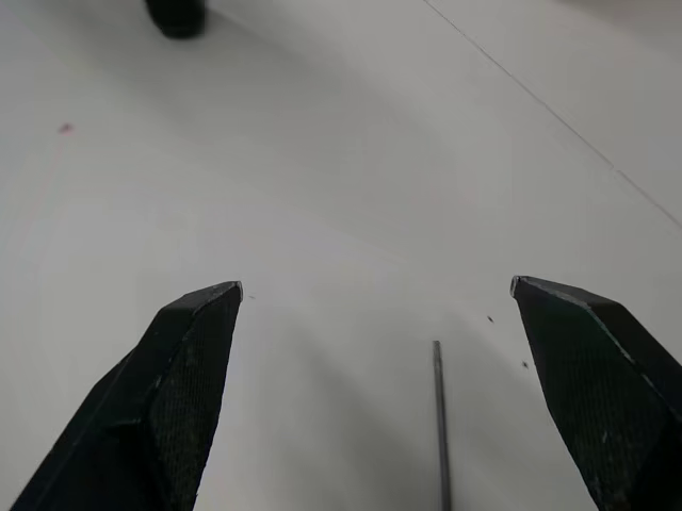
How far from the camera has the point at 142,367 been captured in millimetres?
63

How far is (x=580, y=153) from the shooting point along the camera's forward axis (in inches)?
9.54

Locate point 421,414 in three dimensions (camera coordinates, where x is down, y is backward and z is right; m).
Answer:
(0.064, -0.169, 0.034)

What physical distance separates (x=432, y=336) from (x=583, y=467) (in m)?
0.107

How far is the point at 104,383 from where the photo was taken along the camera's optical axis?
6.1cm

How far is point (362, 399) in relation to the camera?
0.166m

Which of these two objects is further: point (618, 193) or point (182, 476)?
point (618, 193)

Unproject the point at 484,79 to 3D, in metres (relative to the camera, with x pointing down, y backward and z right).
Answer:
(-0.111, -0.259, 0.092)

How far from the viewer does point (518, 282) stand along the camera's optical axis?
10.1cm

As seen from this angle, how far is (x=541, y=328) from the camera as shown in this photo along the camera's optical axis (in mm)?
88

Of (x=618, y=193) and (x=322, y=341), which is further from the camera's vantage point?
(x=618, y=193)

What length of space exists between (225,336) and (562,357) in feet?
0.226

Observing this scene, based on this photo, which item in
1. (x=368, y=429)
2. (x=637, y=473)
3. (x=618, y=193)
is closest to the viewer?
(x=637, y=473)

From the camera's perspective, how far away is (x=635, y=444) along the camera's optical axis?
6.2cm

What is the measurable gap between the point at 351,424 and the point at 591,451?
0.335ft

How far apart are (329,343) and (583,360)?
0.355ft

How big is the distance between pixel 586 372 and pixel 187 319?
0.071m

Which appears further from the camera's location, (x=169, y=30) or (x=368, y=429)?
(x=169, y=30)

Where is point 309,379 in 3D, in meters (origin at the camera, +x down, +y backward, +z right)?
(0.047, -0.160, -0.010)

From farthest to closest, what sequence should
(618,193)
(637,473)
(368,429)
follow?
(618,193)
(368,429)
(637,473)

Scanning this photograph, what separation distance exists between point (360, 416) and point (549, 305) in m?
0.100

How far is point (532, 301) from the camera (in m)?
0.093

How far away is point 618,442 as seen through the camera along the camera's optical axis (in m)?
0.065
